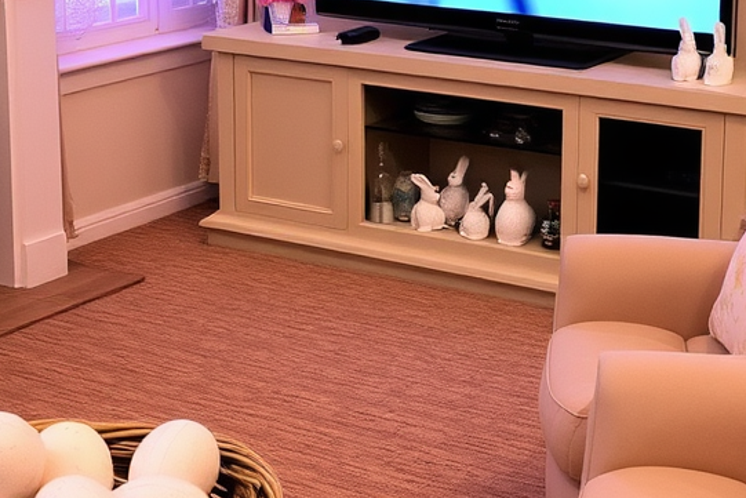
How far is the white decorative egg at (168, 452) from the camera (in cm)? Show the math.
Opposite edges: (130, 459), (219, 459)
Physical span ≈ 7.8 cm
Span in the image = 219 - 130 = 89 px
Focal length ≈ 1590 px
Distance = focal length * physical span / span in the image = 1590 * 7.8 / 89 = 139.3 cm
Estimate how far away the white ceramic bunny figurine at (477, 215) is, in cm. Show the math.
Opposite edges: (483, 183), (471, 240)
Physical span ≈ 18.1 cm
Span in the image = sqrt((483 - 471)^2 + (240 - 183)^2) = 58 px
Distance = focal length * physical span / span in the image = 1590 * 18.1 / 58 = 496.2 cm
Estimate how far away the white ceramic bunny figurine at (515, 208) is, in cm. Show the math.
Opposite edges: (525, 172), (501, 244)
Physical span ≈ 23.3 cm
Span in the image = sqrt((525 - 501)^2 + (244 - 172)^2) = 76 px
Distance = focal length * physical span / span in the image = 1590 * 23.3 / 76 = 487.5 cm
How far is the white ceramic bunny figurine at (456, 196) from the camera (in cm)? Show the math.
Opposite edges: (457, 160), (457, 225)
Physical span ≈ 20.5 cm
Span in the image = 225 - 160 = 65 px
Distance = focal length * physical span / span in the image = 1590 * 20.5 / 65 = 501.5 cm
